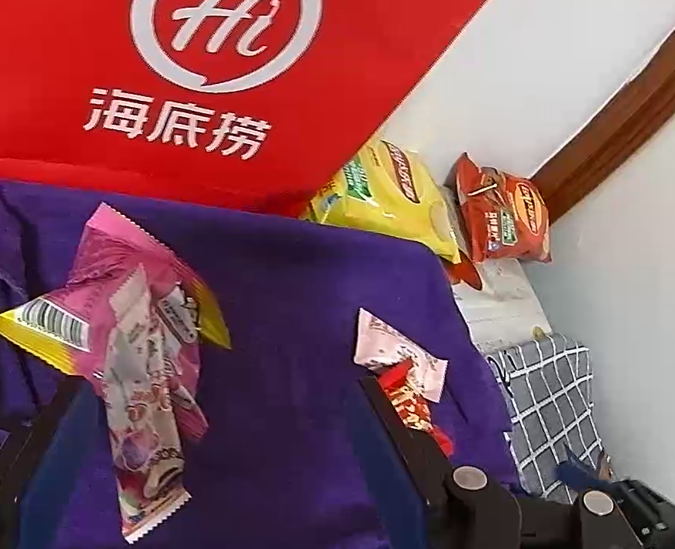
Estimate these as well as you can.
**The pink snack packet at x=145, y=383 closer than the purple cloth at x=306, y=283? (yes/no)**
Yes

**State how much farther from the camera point x=514, y=212 is than point x=150, y=212.**
30.6 centimeters

**Is point x=349, y=192 at less than 85 centimeters from the camera? (yes/no)**
Yes

**Depth reading at point x=369, y=230?**
37.1 centimeters

**For this image, determine the depth of point x=248, y=42.**
19.2 centimeters

